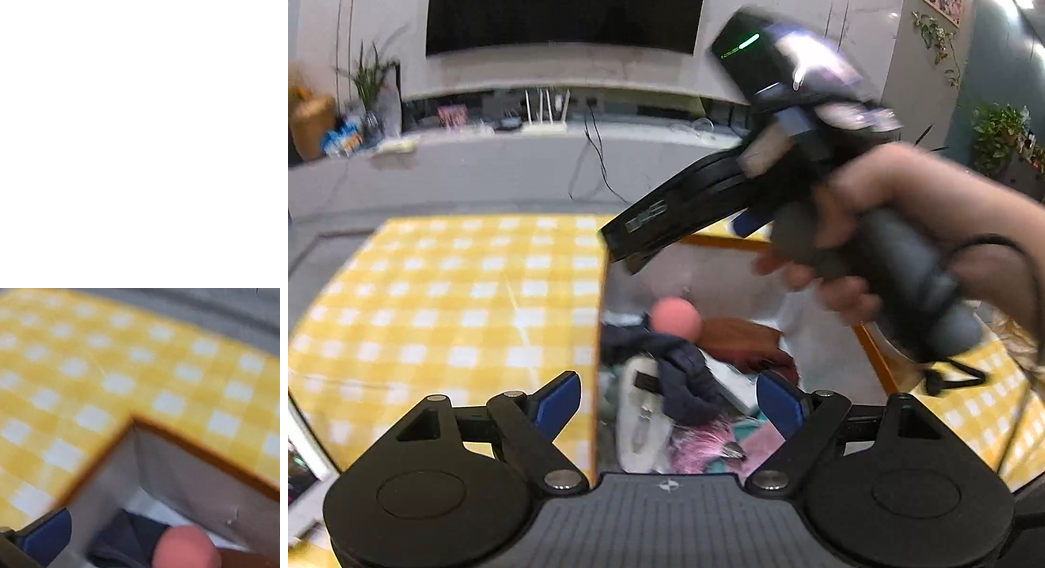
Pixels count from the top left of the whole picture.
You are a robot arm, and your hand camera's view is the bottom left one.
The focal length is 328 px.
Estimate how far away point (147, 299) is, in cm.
118.2
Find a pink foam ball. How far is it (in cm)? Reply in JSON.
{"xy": [185, 558], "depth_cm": 20.7}
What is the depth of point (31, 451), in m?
0.31
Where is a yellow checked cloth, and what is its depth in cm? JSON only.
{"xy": [95, 367], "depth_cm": 37.6}
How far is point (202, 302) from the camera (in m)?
1.19
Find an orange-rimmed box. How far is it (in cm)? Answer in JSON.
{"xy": [225, 459], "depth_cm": 18.3}
